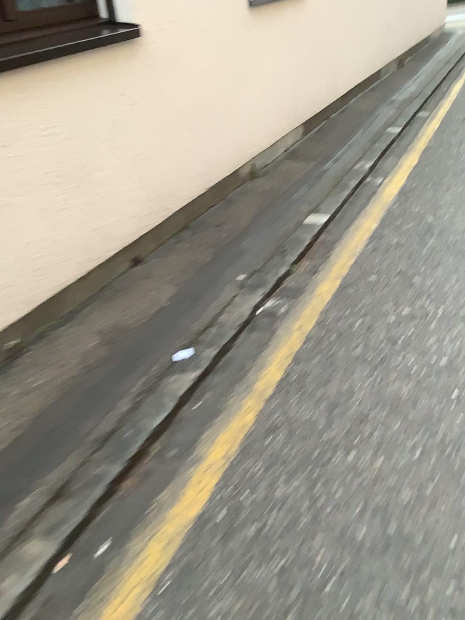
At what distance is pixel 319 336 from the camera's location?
2380 millimetres

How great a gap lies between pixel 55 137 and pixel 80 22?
0.59 m

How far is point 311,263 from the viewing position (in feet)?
9.96

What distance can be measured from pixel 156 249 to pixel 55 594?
2.03 metres

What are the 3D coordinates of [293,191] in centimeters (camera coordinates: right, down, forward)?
(41, -80, 401)

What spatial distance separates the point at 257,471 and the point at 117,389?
2.08 ft

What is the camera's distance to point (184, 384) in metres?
2.14

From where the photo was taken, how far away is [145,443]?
74.6 inches

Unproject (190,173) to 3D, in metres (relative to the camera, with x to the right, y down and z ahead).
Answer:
(-0.24, -0.79, 3.48)

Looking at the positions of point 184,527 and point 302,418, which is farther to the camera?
point 302,418

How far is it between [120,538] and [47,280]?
1244 mm

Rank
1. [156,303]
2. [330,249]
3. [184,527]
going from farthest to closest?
1. [330,249]
2. [156,303]
3. [184,527]

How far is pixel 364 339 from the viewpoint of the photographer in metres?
2.32

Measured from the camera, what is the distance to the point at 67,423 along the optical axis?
196cm

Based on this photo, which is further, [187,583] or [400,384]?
[400,384]

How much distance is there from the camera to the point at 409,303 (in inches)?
99.9

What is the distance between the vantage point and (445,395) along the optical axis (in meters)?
1.95

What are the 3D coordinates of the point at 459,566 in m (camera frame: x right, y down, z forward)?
(0.53, 0.60, 1.39)

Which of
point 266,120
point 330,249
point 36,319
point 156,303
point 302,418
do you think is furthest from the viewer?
point 266,120

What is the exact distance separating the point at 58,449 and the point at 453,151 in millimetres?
3974

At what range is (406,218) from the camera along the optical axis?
3486mm

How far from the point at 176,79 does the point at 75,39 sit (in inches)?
33.6

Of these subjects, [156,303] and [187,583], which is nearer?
[187,583]
